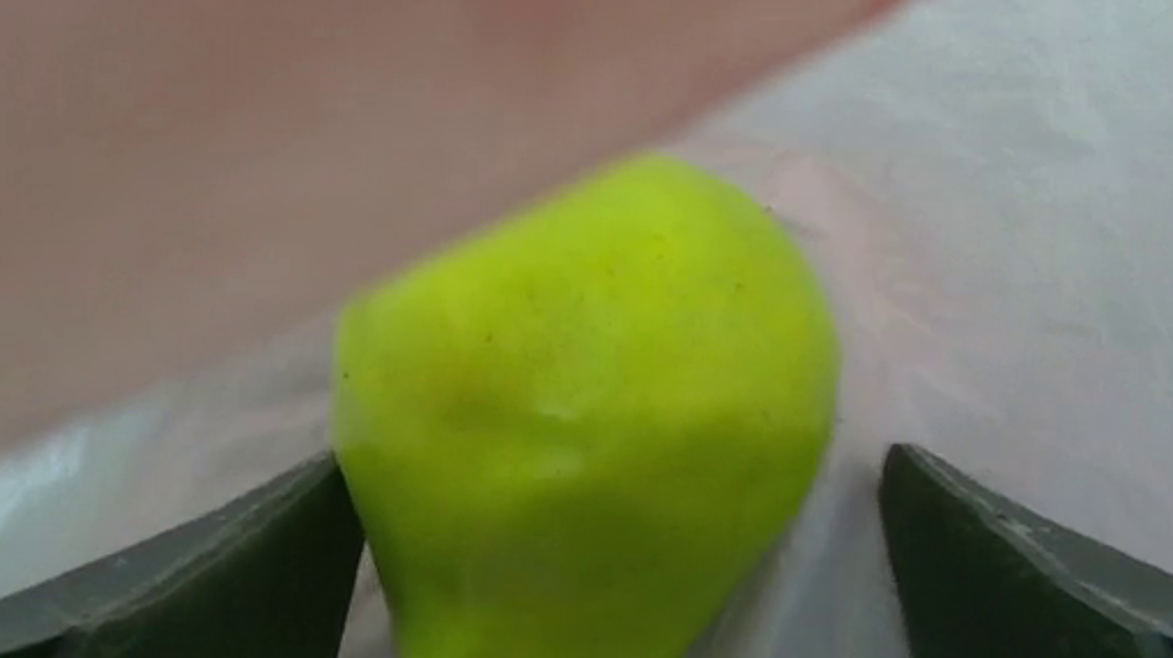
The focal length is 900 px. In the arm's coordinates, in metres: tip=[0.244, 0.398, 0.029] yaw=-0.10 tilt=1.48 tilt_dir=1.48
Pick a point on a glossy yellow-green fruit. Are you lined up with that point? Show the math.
Glossy yellow-green fruit: pixel (587, 401)
Going straight down, the gripper lands at: (628, 461)
Offset right in the image ≈ -0.001 m
Offset up in the image ≈ -0.014 m (measured in the arm's xy plane; from this camera angle, the point appears above the landing spot)
Image right, in the arm's axes = (cos(yaw), sin(yaw)) = (cos(-0.10), sin(-0.10)) = (0.995, -0.100)
Image up, in the arm's axes = (-sin(yaw), cos(yaw)) = (0.100, 0.995)
Move = offset right × image right + offset up × image up = -0.001 × (0.995, -0.100) + (-0.014) × (0.100, 0.995) = (-0.002, -0.014) m
Target = tip + move = (0.244, 0.398) + (-0.002, -0.014) = (0.242, 0.384) m
Distance to move = √((-0.002)² + (-0.014)²) = 0.014 m
Lined up (within 0.02 m)? 0.014 < 0.02, so yes
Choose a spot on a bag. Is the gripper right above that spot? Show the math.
Bag: pixel (1082, 199)
Going straight down, the gripper lands at: (628, 461)
Offset right in the image ≈ 0.093 m
Offset up in the image ≈ 0.062 m
Image right, in the arm's axes = (cos(yaw), sin(yaw)) = (cos(-0.10), sin(-0.10)) = (0.995, -0.100)
Image up, in the arm's axes = (-sin(yaw), cos(yaw)) = (0.100, 0.995)
Move = offset right × image right + offset up × image up = 0.093 × (0.995, -0.100) + 0.062 × (0.100, 0.995) = (0.099, 0.052) m
Target = tip + move = (0.244, 0.398) + (0.099, 0.052) = (0.343, 0.450) m
Distance to move = √(0.099² + 0.052²) = 0.112 m
Lined up (within 0.02 m)? 0.112 ≥ 0.02, so no
